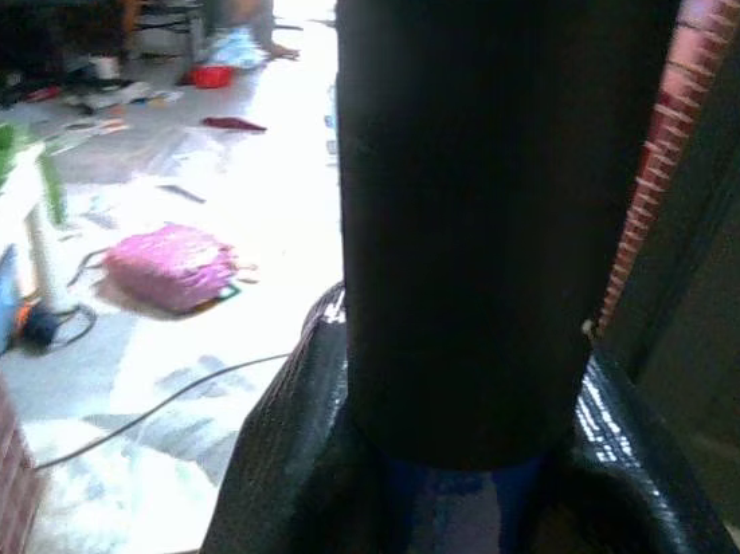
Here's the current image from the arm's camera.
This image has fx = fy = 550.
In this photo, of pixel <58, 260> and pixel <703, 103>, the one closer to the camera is pixel <703, 103>.
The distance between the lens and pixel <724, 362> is 856 mm.
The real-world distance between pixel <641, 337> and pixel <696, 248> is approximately 173 mm.
